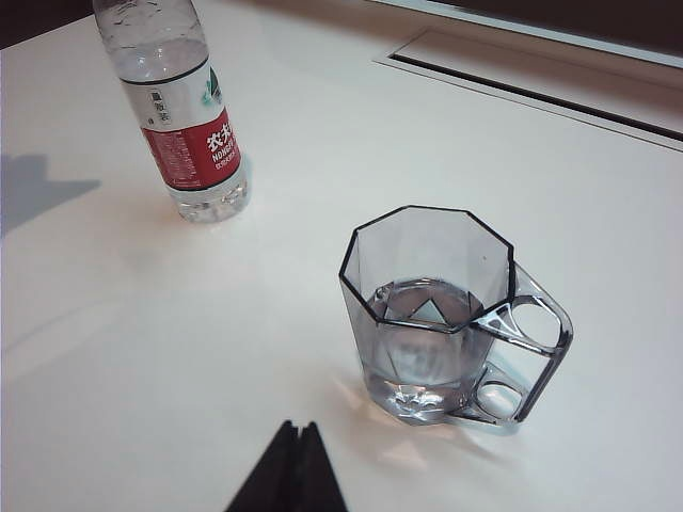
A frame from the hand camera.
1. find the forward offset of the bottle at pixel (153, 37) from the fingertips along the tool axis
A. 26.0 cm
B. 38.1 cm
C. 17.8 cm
A. 26.0 cm
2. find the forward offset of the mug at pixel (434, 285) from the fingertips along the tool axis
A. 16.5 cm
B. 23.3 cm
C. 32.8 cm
A. 16.5 cm
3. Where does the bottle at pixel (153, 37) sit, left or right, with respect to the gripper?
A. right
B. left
B. left
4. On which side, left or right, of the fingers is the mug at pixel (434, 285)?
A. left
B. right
B. right
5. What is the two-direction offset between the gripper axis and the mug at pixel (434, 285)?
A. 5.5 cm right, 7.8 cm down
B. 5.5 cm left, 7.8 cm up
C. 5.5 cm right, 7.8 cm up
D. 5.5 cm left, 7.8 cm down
A. 5.5 cm right, 7.8 cm down
